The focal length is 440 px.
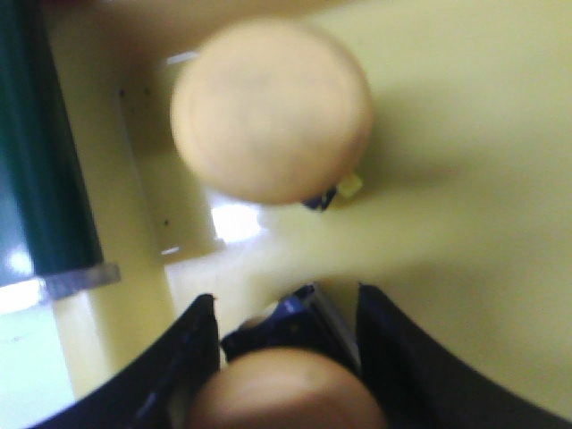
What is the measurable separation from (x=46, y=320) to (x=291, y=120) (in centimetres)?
13.5

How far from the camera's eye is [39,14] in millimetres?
105

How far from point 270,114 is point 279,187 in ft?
0.044

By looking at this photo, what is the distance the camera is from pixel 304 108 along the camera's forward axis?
80 mm

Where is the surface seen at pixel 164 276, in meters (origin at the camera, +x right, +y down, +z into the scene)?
(-0.042, 0.026, 0.156)

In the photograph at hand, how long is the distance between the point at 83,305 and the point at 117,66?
0.266 ft

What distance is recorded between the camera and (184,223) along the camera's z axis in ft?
0.517

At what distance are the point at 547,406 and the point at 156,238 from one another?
0.470 feet

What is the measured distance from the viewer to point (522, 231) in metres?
0.149

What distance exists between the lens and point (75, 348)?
0.130 meters

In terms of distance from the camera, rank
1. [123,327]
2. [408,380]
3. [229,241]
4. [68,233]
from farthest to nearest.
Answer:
1. [229,241]
2. [123,327]
3. [68,233]
4. [408,380]

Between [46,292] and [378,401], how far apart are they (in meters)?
0.073

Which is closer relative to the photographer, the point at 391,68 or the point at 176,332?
the point at 176,332

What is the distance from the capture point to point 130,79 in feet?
0.526

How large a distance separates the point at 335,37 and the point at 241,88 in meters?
0.088

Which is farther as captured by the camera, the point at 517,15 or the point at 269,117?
the point at 517,15

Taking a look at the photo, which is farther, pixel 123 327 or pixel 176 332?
pixel 123 327

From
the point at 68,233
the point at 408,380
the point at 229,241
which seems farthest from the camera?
the point at 229,241

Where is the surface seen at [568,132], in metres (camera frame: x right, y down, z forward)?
(0.096, -0.024, 0.149)

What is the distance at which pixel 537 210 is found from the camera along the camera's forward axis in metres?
0.149

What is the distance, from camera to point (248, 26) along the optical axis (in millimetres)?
82

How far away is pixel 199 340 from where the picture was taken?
92mm

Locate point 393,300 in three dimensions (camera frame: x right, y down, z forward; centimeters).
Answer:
(3.8, 3.3, 15.1)
